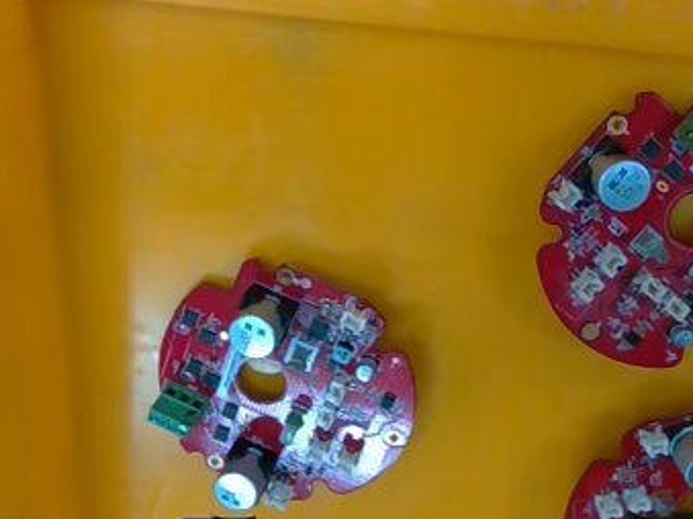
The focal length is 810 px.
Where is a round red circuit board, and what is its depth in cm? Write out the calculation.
Pixel: (324, 393)
Edges: (176, 309), (395, 456)
Size in pixels = sqrt((395 - 176)**2 + (456 - 309)**2) = 264 px
Physical size ~ 9.2 cm
Depth = focal length * physical size / size in pixels = 810 * 9.2 / 264 = 28.2 cm
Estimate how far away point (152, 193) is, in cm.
26.1
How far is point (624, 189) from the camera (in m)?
0.23
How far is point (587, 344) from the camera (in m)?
0.27
